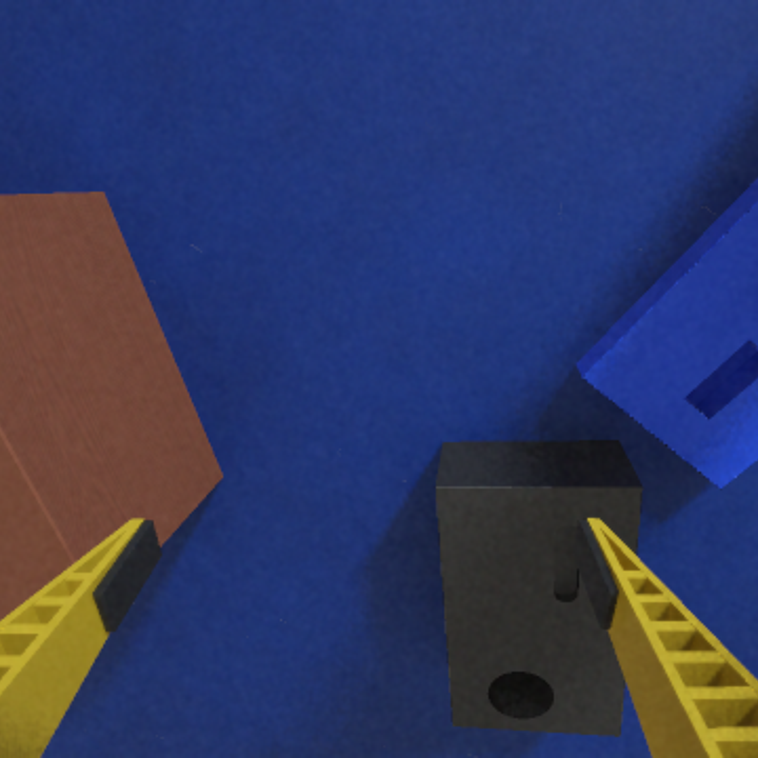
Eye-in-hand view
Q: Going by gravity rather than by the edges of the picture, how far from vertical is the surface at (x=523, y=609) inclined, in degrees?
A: 90
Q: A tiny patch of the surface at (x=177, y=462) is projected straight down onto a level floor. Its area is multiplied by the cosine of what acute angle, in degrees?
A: 90
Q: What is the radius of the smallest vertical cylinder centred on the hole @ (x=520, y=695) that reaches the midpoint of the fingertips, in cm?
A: 17.4
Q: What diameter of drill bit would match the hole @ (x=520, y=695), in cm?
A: 3.2
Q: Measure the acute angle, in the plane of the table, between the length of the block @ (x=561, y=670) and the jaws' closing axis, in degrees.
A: 86
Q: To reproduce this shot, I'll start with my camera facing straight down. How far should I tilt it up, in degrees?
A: 24
